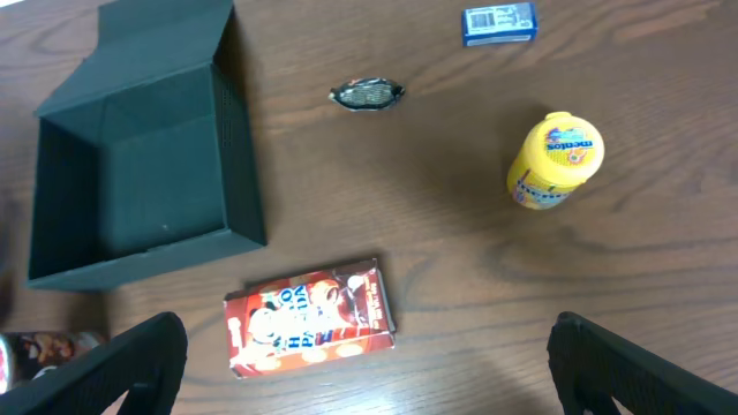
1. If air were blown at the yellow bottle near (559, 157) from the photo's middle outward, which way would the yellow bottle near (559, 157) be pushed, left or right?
right
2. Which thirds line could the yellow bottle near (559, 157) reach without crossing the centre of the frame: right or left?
right
